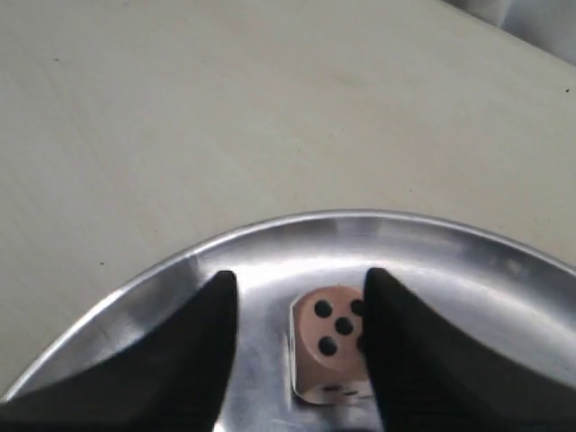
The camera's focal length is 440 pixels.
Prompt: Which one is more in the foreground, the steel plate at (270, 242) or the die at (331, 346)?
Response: die

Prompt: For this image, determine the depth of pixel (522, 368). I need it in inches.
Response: 2.8

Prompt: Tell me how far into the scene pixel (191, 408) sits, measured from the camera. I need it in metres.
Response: 0.070

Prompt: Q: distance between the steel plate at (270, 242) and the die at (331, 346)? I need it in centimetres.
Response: 6.3

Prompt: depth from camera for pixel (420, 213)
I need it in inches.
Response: 8.0

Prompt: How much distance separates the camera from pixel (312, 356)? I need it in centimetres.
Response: 11.6

